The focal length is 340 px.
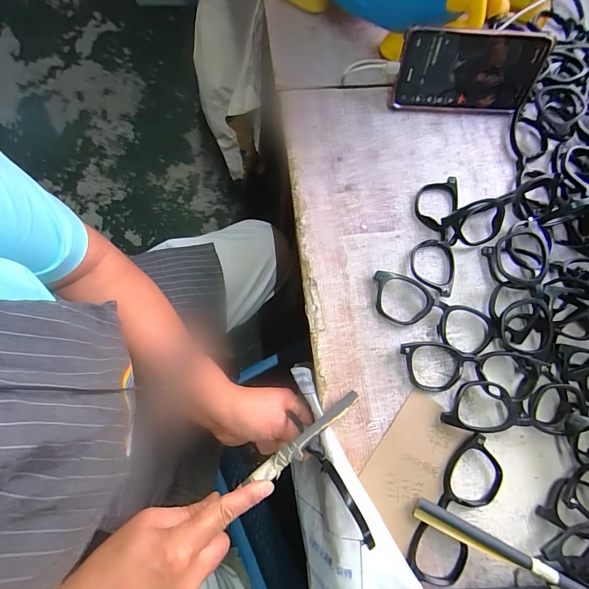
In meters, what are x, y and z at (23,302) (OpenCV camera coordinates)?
(-0.142, 0.004, 0.177)

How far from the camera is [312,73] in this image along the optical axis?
1.368 ft

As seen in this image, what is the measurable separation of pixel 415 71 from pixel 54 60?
1421 mm

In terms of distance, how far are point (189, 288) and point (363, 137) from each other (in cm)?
29.7

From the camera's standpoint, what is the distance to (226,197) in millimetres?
1164

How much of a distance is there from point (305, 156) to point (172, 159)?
95.7cm

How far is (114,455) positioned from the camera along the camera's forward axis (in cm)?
21.6

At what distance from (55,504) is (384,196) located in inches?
14.95

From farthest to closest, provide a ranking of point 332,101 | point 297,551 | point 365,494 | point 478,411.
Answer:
point 297,551 > point 332,101 > point 478,411 > point 365,494

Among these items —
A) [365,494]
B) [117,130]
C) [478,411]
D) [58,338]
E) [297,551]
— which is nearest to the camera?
[58,338]

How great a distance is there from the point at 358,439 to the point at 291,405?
0.07 m

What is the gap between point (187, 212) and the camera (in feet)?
3.76

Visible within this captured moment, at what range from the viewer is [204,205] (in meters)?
1.15

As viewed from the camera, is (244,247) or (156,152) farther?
(156,152)

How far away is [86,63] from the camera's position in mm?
1222

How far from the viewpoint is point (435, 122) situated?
415 mm

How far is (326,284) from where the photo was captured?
0.35 metres

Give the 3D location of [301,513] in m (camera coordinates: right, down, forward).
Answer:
(0.007, 0.234, 0.363)

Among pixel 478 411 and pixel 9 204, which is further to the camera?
pixel 478 411

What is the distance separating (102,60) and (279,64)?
1.22 meters

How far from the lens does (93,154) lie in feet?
3.80

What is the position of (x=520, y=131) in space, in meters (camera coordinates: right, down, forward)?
(0.284, -0.204, 0.425)

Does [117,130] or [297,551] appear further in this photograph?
[117,130]
